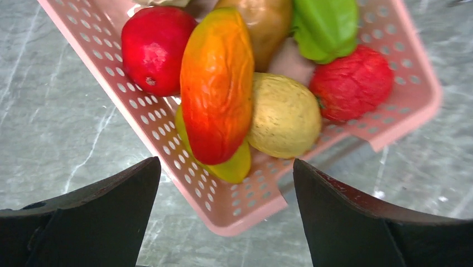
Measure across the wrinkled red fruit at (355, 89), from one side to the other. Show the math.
Real size ~ 5.0 cm
Opposite edges: (339, 58), (366, 111)
Size in pixels = sqrt((366 - 339)**2 + (111 - 58)**2) = 59 px
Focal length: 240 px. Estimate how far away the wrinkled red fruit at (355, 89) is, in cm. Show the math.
Distance = focal length * real size / size in pixels = 240 * 5.0 / 59 = 20.3 cm
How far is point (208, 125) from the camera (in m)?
0.164
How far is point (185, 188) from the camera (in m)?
0.187
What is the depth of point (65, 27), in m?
0.162
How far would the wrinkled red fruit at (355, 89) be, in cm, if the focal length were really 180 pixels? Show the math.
Distance = focal length * real size / size in pixels = 180 * 5.0 / 59 = 15.3 cm
